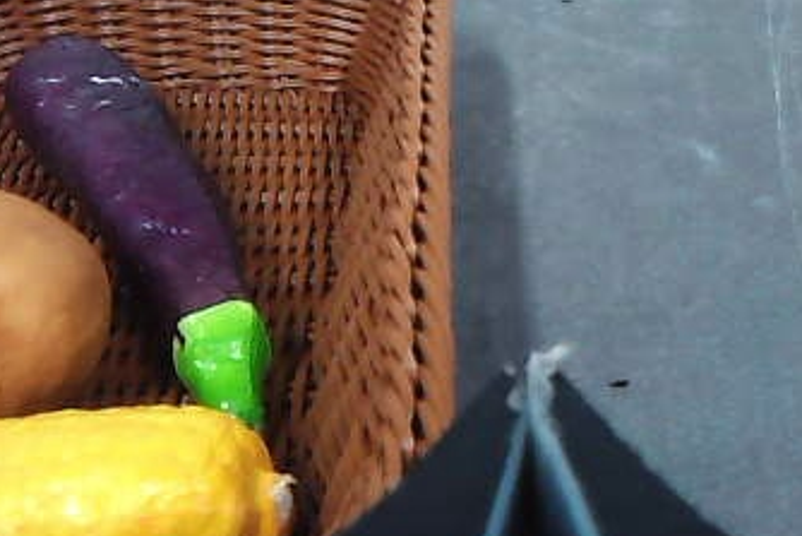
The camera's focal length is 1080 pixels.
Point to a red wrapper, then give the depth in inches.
I don't see any red wrapper in this image.
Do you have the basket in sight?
Yes
